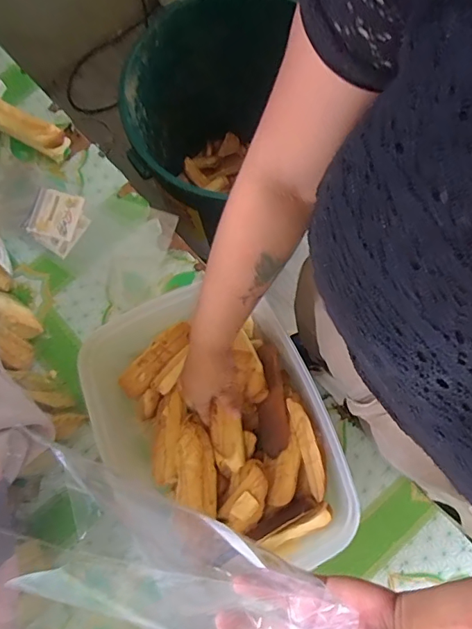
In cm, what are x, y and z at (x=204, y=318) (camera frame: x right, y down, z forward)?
(-3.1, 0.4, 45.7)

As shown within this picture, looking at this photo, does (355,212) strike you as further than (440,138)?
Yes

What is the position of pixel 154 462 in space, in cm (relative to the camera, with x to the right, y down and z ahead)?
(-10.8, 19.7, 62.0)

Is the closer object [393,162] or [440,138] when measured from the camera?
[440,138]

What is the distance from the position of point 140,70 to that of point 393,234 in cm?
85.6

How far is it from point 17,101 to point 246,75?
1.818ft

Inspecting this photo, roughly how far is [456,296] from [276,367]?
42.8 centimetres

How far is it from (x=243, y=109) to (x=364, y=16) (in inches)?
41.28

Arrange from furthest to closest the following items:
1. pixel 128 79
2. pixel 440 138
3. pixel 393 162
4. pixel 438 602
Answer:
1. pixel 128 79
2. pixel 438 602
3. pixel 393 162
4. pixel 440 138

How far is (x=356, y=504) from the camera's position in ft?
1.608

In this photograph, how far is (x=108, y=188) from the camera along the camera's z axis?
71.2cm

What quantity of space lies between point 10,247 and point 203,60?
1.910ft

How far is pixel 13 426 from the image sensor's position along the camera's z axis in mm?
438

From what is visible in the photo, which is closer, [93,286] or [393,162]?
[393,162]

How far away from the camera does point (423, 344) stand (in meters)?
0.206

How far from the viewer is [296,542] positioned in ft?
1.761

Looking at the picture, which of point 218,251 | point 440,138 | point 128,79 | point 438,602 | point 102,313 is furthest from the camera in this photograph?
point 128,79

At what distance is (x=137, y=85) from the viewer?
921 millimetres

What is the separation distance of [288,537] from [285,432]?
120mm

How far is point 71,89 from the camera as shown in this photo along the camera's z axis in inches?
50.85

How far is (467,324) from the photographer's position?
0.187m

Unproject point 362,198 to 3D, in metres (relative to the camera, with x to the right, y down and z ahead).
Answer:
(0.058, -0.053, 0.214)

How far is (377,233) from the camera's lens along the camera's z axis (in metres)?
0.208
